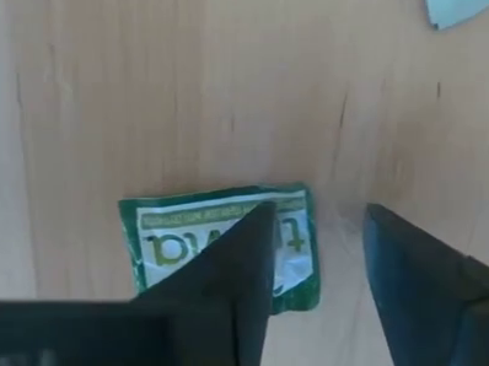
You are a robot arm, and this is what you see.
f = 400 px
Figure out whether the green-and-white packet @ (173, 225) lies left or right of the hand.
Left.
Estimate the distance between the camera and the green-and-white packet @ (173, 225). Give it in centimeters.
9.6 centimetres.
